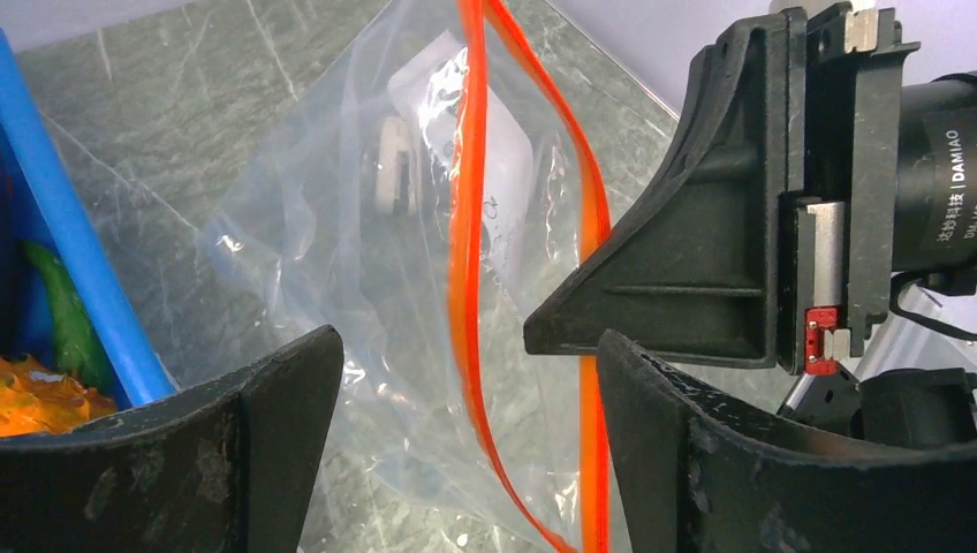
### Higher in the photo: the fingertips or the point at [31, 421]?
The fingertips.

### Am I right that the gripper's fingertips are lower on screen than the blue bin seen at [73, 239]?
Yes.

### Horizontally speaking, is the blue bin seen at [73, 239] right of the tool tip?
No.

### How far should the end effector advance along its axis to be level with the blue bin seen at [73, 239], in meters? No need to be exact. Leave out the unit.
0.10

